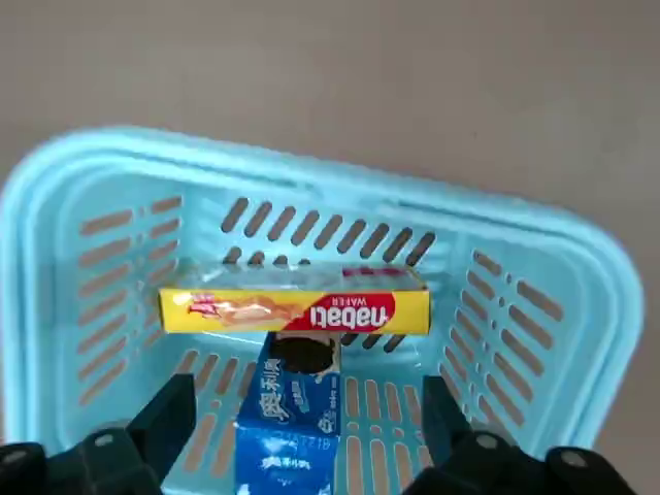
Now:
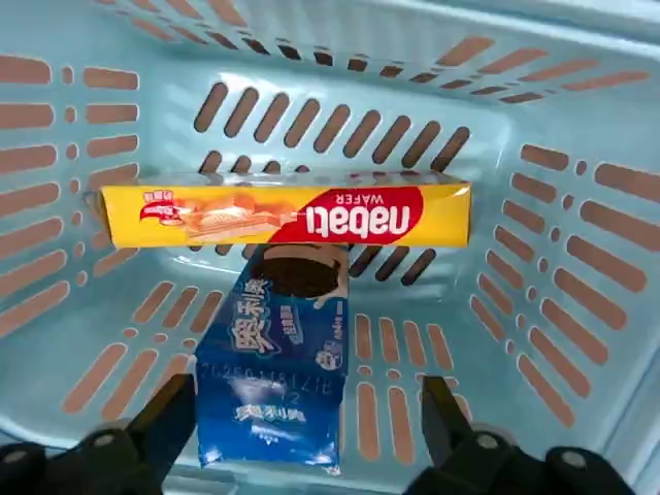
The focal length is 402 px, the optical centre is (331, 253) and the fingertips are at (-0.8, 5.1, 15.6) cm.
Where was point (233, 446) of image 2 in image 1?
[259, 486]
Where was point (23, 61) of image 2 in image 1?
[119, 212]
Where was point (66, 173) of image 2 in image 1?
[133, 279]
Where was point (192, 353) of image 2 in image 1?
[218, 412]
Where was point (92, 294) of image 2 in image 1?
[141, 364]
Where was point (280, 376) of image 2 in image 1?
[294, 437]
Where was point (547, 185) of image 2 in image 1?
[489, 285]
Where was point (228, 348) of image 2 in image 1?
[258, 416]
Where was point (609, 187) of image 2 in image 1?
[525, 298]
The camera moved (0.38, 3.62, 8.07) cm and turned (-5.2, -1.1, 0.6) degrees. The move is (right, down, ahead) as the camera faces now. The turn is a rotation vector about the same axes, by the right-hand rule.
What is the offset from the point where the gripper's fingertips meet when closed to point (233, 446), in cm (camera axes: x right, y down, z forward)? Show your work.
In image 1: (259, 486)
Lens distortion: small
Without the rotation = (259, 486) rotated by (5.2, 1.1, -0.6) degrees = (272, 440)
Shift in x = 272 - 233 = 39 px
Pixels from centre = 272 - 331 = -59 px
Depth = (focal length * move right - pixels from centre * move ahead) / shift = (402 * 0.38 - (-59) * 8.07) / 39 = (152.76 - (-476.13)) / 39 = 628.89 / 39 = 16.1 cm
Right of the camera = (x - centre x) * depth / focal length = (233 - 331) * 16.1 / 402 = -3.9 cm
Down from the camera = (y - centre y) * depth / focal length = (446 - 253) * 16.1 / 402 = 7.7 cm
Offset = (right, down, depth) - fingertips = (-3.9, 7.7, 16.1) - (-0.8, 5.1, 15.6) = (-3.1, 2.6, 0.5) cm
Would closing now pinch that exact spot? no
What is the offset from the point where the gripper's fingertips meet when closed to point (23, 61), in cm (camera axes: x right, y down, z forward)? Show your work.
In image 1: (119, 212)
Lens distortion: small
Without the rotation = (119, 212) rotated by (5.2, 1.1, -0.6) degrees = (125, 177)
Shift in y = 177 - 61 = 116 px
Pixels from centre = 177 - 253 = -76 px
Depth = (focal length * move down - pixels from centre * move ahead) / shift = (402 * 3.62 - (-76) * 8.07) / 116 = (1455.24 - (-613.32)) / 116 = 2068.56 / 116 = 17.8 cm
Right of the camera ~ -13.8 cm
Down from the camera ~ -8.6 cm
Offset = (right, down, depth) - fingertips = (-13.8, -8.6, 17.8) - (-0.8, 5.1, 15.6) = (-13.0, -13.7, 2.2) cm
Would closing now pinch that exact spot? no
